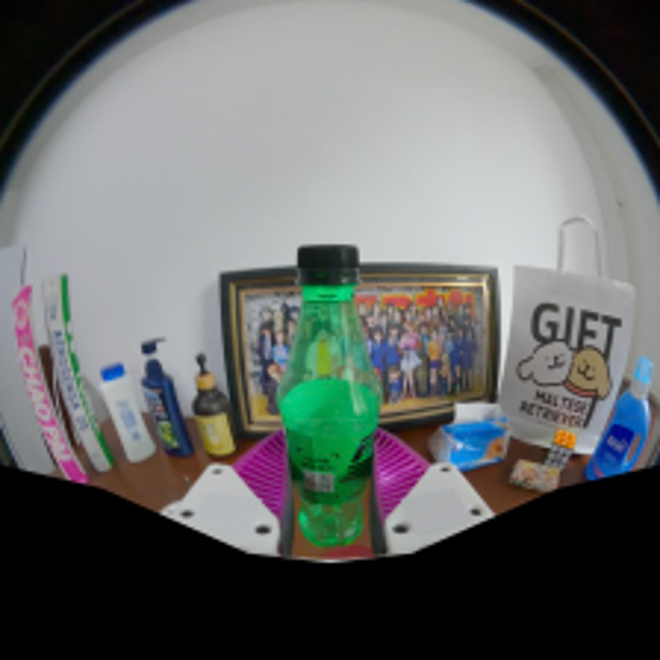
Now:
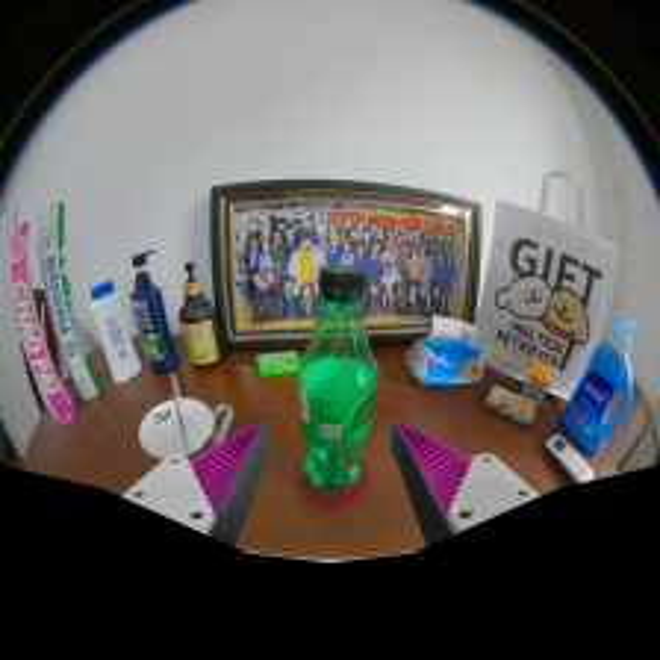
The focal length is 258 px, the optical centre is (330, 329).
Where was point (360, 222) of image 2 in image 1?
[376, 306]
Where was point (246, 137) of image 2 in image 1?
[252, 215]
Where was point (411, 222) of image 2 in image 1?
[428, 300]
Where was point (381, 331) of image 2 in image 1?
[402, 417]
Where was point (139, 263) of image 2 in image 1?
[149, 351]
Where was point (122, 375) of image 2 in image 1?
[136, 455]
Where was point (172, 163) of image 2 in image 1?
[179, 241]
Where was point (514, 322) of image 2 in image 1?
[537, 391]
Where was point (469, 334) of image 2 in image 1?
[493, 414]
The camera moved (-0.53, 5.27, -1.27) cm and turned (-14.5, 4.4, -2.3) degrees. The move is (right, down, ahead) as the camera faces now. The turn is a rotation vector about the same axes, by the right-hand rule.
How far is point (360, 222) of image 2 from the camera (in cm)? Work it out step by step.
Same point in image 1: (376, 306)
Lens distortion: too large to triangulate
Depth by eye ≈ 50.9 cm
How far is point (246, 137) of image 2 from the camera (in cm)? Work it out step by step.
Same point in image 1: (252, 215)
Lens distortion: too large to triangulate
Depth by eye ≈ 42.6 cm
